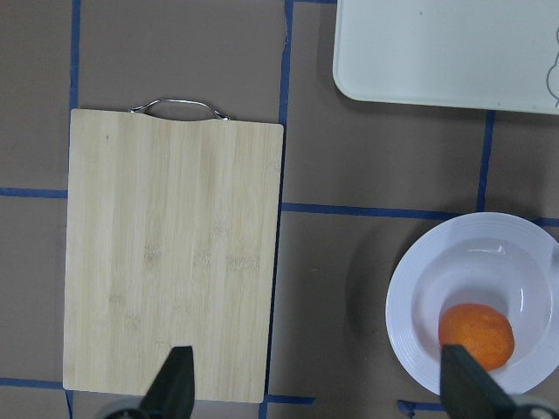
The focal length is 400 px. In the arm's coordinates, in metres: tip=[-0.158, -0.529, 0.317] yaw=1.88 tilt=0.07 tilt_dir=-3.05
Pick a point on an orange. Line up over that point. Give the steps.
Orange: pixel (474, 326)
Where the gripper would land: (290, 246)
Gap right in the image ≈ 0.192 m
Gap up in the image ≈ -0.082 m
Image right, in the arm's axes = (cos(yaw), sin(yaw)) = (cos(1.88), sin(1.88)) = (-0.304, 0.953)
Image up, in the arm's axes = (-sin(yaw), cos(yaw)) = (-0.953, -0.304)
Move = gap right * image right + gap up * image up = 0.192 * (-0.304, 0.953) + (-0.082) * (-0.953, -0.304) = (0.020, 0.208) m
New position = tip + move = (-0.158, -0.529) + (0.020, 0.208) = (-0.138, -0.321) m
Length of the move = sqrt(0.020^2 + 0.208^2) = 0.209 m
Lined up before moving (within 0.02 m)? 0.209 >= 0.02, so no
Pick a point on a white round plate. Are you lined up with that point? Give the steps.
White round plate: pixel (493, 259)
Where the gripper would land: (290, 246)
Gap right in the image ≈ 0.240 m
Gap up in the image ≈ -0.020 m
Image right, in the arm's axes = (cos(yaw), sin(yaw)) = (cos(1.88), sin(1.88)) = (-0.304, 0.953)
Image up, in the arm's axes = (-sin(yaw), cos(yaw)) = (-0.953, -0.304)
Move = gap right * image right + gap up * image up = 0.240 * (-0.304, 0.953) + (-0.020) * (-0.953, -0.304) = (-0.054, 0.235) m
New position = tip + move = (-0.158, -0.529) + (-0.054, 0.235) = (-0.212, -0.294) m
Length of the move = sqrt((-0.054)^2 + 0.235^2) = 0.241 m
Lined up (within 0.02 m)? 0.241 >= 0.02, so no
